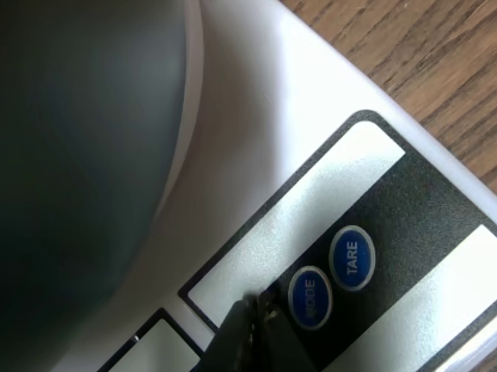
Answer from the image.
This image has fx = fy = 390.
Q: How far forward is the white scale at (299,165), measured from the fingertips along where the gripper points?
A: 1.8 cm.
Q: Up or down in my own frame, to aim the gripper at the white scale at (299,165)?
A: Up.
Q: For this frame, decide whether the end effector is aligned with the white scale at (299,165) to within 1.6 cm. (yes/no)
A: No.
